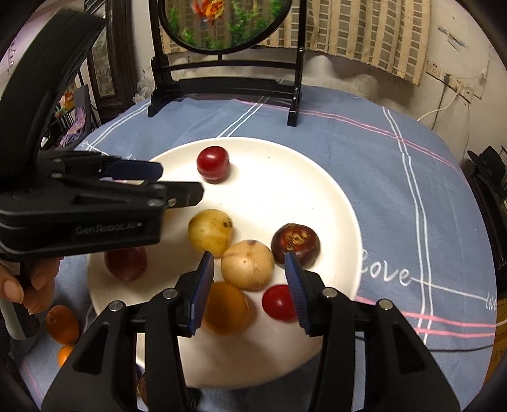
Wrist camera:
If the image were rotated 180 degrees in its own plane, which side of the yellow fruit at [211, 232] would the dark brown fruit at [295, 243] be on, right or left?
left

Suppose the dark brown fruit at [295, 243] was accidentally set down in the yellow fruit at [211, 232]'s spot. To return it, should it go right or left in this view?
right

